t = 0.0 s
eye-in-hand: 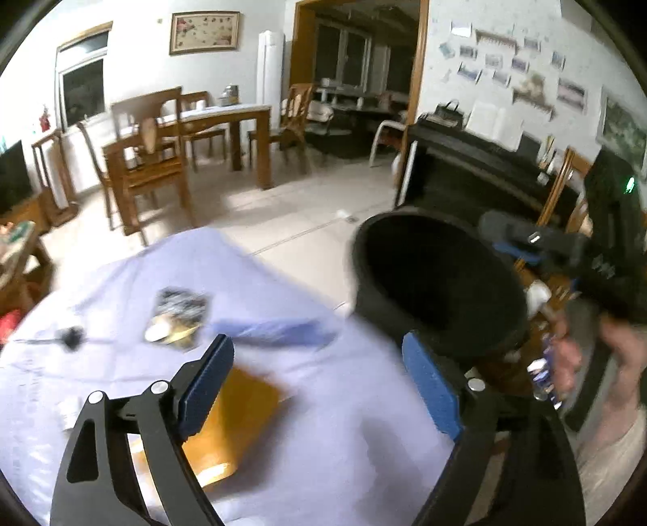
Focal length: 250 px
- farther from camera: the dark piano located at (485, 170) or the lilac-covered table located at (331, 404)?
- The dark piano.
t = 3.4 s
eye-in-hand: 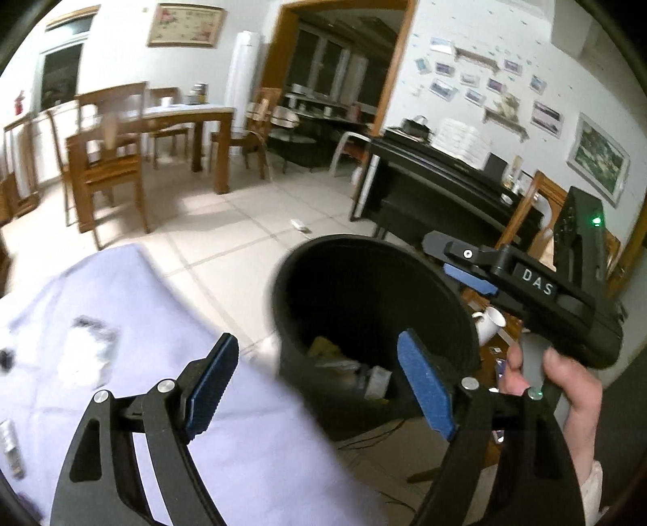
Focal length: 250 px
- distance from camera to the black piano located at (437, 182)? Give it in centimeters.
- The depth is 144 cm.
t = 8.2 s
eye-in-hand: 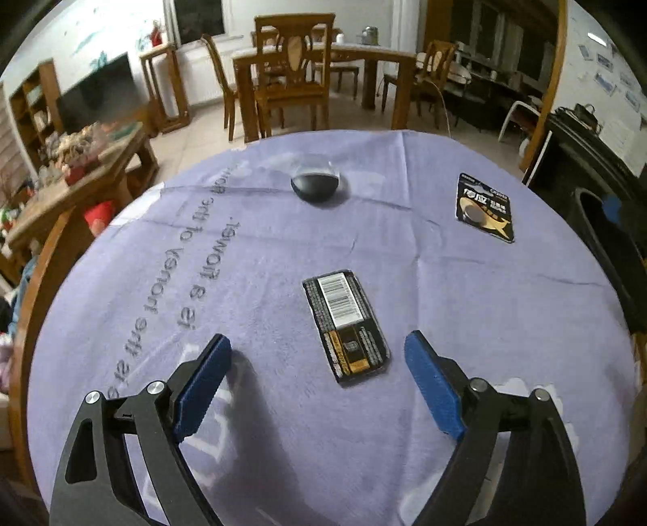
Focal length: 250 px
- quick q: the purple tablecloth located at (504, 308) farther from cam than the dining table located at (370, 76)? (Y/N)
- N
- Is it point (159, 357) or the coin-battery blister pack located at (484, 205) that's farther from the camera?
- The coin-battery blister pack located at (484, 205) is farther.
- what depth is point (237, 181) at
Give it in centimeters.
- Depth: 20 cm.
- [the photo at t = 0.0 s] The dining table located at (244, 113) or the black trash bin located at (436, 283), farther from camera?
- The dining table, I'd say.
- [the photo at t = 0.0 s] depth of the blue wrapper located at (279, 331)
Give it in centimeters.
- About 21 cm from the camera.
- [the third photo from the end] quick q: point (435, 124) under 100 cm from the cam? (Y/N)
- N
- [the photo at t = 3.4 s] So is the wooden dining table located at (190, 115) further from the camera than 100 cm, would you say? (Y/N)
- Y
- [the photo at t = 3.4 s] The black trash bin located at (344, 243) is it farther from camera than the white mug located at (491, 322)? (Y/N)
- N
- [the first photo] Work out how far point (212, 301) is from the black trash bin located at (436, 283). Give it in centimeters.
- approx 39 cm
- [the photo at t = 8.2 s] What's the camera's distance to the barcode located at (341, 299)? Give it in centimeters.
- The depth is 14 cm.
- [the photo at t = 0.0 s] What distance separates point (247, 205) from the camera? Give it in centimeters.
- Somewhere near 192 cm.
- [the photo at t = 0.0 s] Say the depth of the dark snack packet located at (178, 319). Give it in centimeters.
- About 22 cm from the camera.
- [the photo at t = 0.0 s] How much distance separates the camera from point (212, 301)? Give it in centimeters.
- It's roughly 24 cm from the lens.
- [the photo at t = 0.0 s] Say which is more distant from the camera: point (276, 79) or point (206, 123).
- That would be point (276, 79).
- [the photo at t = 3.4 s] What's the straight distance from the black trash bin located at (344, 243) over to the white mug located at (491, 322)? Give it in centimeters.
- Around 53 cm.
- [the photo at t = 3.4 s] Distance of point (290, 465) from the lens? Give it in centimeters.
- 13 cm, roughly.
